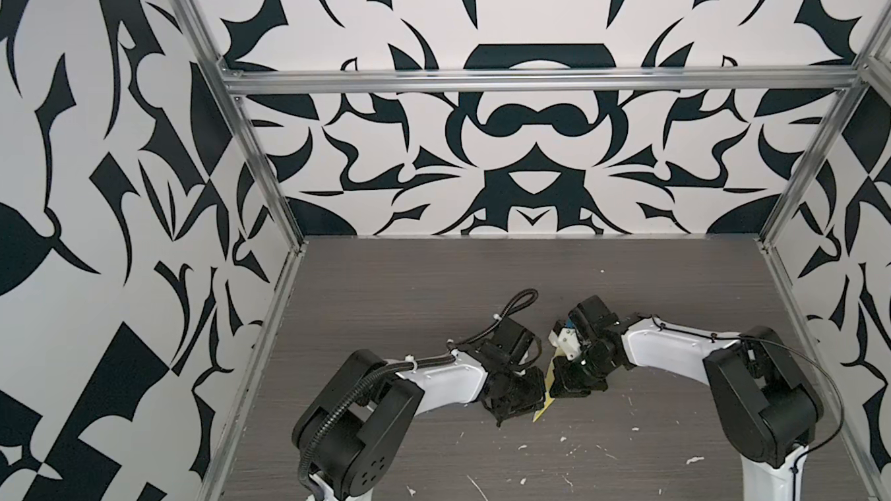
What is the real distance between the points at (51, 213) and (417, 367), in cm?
49.2
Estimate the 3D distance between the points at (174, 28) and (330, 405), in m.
0.762
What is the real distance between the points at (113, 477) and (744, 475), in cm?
85.2
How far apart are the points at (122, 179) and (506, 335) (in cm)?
61.8
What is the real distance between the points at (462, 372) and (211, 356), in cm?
58.9
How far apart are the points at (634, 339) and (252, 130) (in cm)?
88.6
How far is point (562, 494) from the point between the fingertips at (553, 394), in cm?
18.6
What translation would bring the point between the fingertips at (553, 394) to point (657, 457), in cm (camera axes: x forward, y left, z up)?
-7.9, -17.8, -9.6
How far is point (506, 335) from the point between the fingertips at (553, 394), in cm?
24.0
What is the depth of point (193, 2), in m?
0.853
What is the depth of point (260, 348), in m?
1.094
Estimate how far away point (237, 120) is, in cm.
101.1
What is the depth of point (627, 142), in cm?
109.8
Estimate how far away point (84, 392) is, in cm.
65.6
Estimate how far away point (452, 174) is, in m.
1.152
